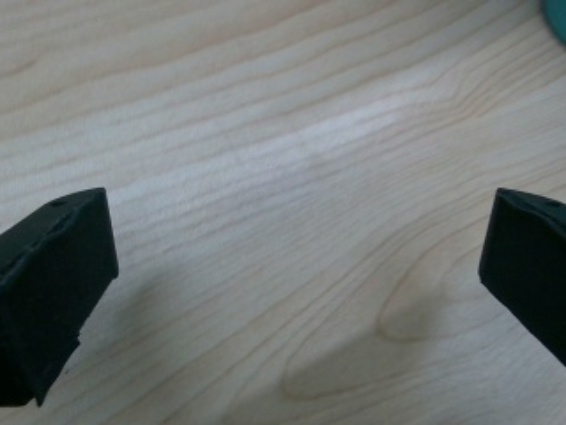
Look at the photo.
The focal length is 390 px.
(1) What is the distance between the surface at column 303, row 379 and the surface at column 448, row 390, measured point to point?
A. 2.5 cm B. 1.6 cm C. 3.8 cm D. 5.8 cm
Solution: C
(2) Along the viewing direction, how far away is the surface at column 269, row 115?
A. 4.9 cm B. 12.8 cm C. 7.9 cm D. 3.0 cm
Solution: B
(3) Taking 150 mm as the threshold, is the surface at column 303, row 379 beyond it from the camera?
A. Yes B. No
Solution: B
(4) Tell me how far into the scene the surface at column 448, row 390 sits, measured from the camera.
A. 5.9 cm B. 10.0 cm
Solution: B
